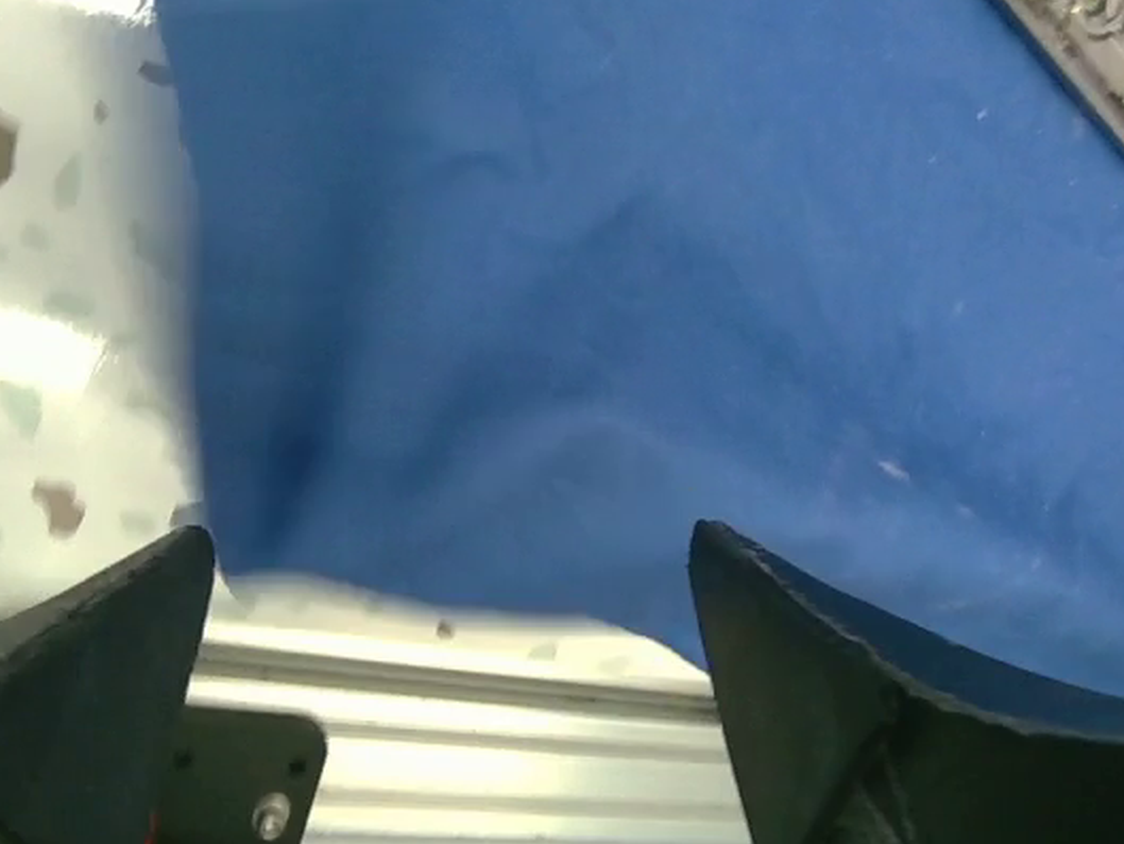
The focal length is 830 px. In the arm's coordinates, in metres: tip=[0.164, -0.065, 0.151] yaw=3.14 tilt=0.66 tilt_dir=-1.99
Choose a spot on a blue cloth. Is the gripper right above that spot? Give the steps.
Blue cloth: pixel (638, 207)
Spot straight below the gripper: (341, 372)
Gap right in the image ≈ 0.108 m
Gap up in the image ≈ 0.053 m
Image right, in the arm's axes = (cos(yaw), sin(yaw)) = (cos(3.14), sin(3.14)) = (-1.000, 0.002)
Image up, in the arm's axes = (-sin(yaw), cos(yaw)) = (-0.002, -1.000)
Move = gap right × image right + gap up × image up = 0.108 × (-1.000, 0.002) + 0.053 × (-0.002, -1.000) = (-0.108, -0.053) m
Goal = tip + move = (0.164, -0.065) + (-0.108, -0.053) = (0.056, -0.118) m
Length of the move = √((-0.108)² + (-0.053)²) = 0.120 m
Lined up (within 0.02 m)? 0.120 ≥ 0.02, so no
